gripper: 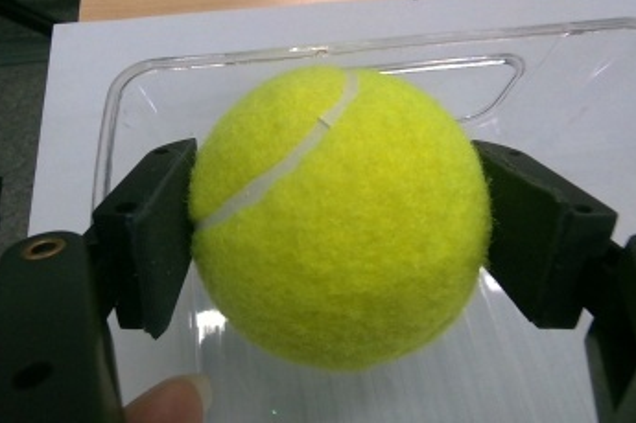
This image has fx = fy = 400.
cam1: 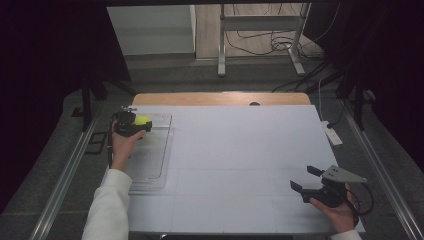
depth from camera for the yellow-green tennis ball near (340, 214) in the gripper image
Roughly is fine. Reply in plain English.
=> That's 3 inches.
